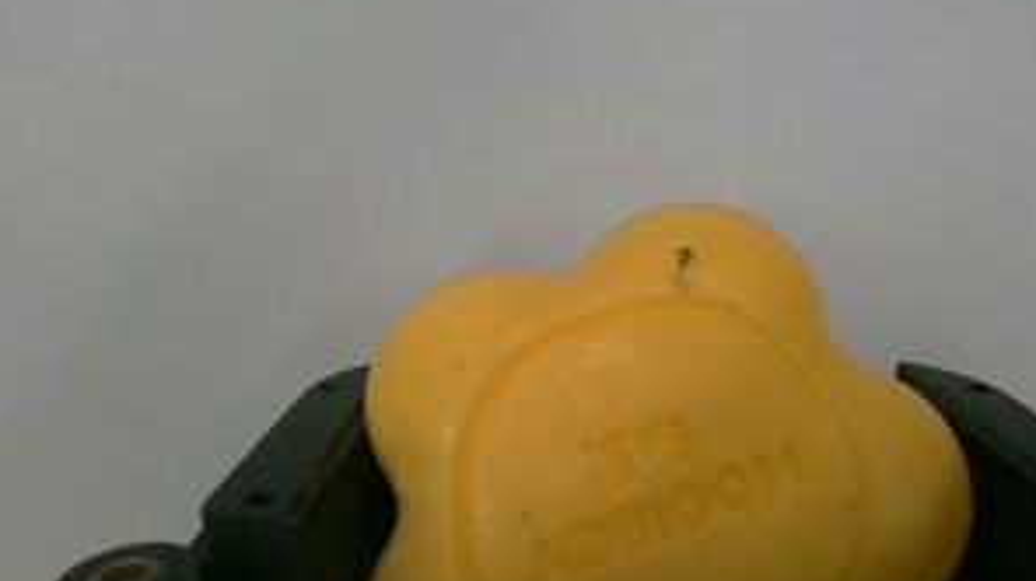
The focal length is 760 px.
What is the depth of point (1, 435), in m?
0.108
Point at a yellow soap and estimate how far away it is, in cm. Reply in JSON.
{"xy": [684, 491], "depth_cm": 7.0}
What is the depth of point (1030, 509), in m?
0.069
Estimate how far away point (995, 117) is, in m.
0.115
